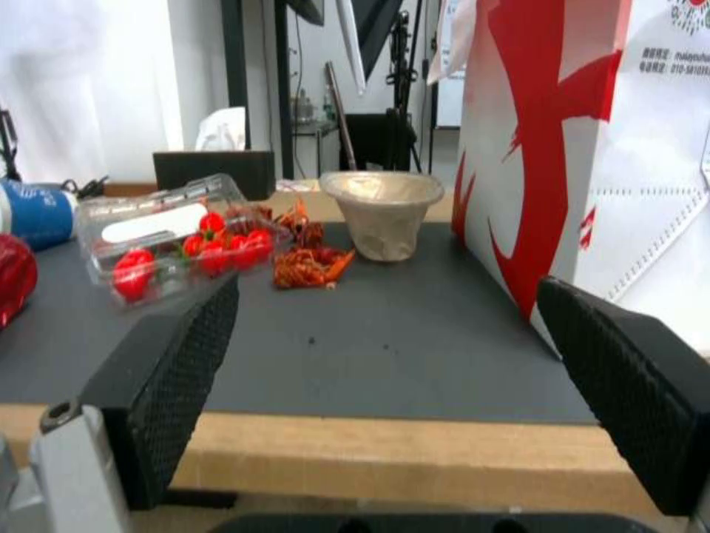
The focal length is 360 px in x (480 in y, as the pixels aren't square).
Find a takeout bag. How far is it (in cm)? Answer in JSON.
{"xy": [580, 182], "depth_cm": 24.6}
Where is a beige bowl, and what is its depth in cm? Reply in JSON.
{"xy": [383, 204], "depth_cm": 38.0}
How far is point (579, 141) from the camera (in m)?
0.24
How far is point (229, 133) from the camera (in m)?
0.77
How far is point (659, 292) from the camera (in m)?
0.26
